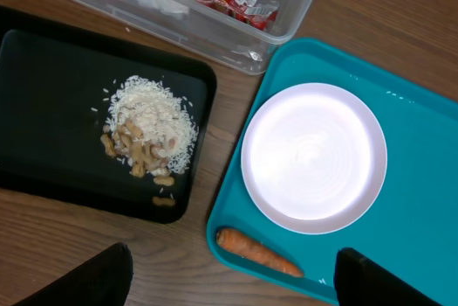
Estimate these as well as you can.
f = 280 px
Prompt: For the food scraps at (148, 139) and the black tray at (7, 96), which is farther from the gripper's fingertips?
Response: black tray

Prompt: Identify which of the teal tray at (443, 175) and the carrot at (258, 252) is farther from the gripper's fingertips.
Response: teal tray

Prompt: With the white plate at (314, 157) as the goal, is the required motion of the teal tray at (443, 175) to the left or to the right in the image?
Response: left

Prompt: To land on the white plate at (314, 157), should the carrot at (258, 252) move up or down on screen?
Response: up

